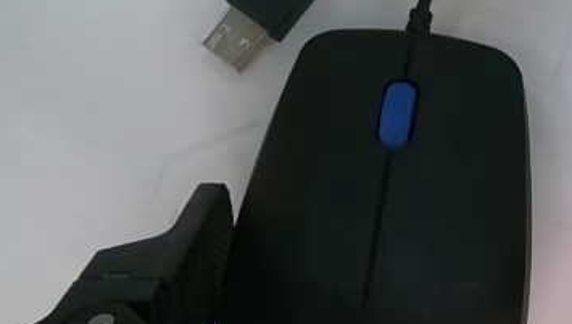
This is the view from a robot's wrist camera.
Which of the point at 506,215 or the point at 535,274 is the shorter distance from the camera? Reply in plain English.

Out of the point at 506,215 and the point at 535,274, closest to the camera is the point at 506,215.

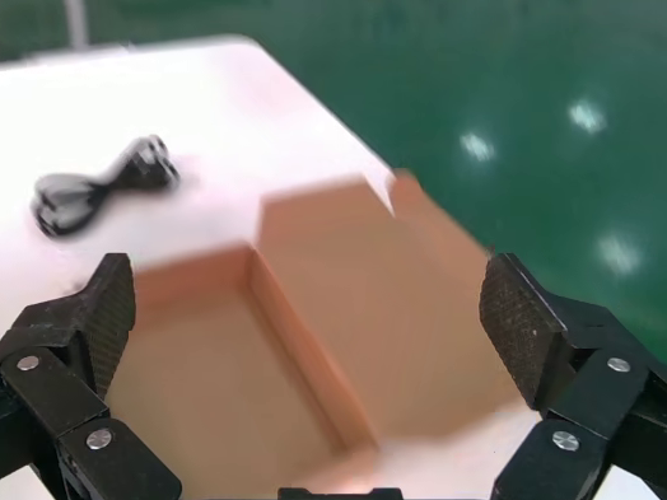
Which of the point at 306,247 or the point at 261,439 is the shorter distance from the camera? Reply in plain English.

Out of the point at 306,247 and the point at 261,439, closest to the camera is the point at 261,439.

